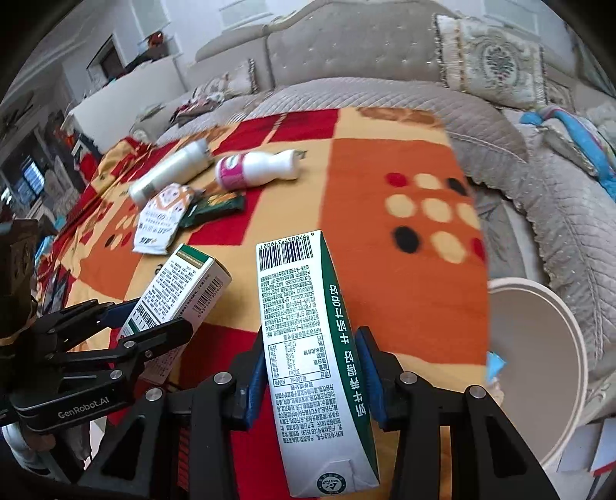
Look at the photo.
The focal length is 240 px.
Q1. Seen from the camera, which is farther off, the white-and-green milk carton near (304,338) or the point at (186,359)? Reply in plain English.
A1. That's the point at (186,359).

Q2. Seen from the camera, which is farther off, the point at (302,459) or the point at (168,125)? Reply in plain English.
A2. That's the point at (168,125).

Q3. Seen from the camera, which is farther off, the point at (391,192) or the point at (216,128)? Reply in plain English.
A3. That's the point at (216,128).

